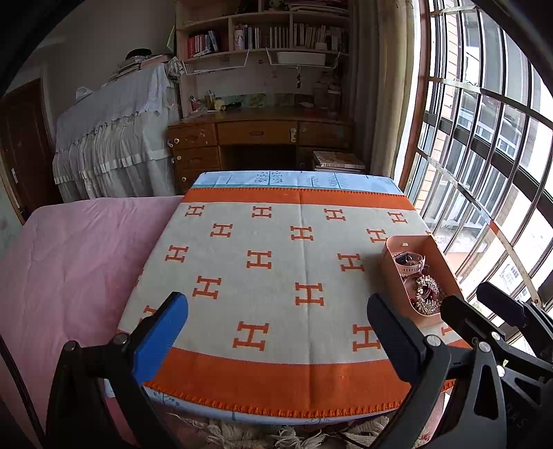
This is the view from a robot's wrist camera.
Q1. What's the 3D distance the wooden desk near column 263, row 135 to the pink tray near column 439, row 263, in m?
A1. 1.143m.

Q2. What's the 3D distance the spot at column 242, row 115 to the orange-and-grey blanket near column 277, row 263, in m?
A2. 1.177m.

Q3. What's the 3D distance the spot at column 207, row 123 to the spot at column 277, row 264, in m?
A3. 1.133m.

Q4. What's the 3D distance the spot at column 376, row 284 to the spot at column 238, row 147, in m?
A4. 1.372m.

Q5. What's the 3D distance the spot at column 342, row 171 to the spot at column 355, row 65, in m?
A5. 0.768m.

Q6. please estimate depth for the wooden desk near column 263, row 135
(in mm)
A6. 1178mm.

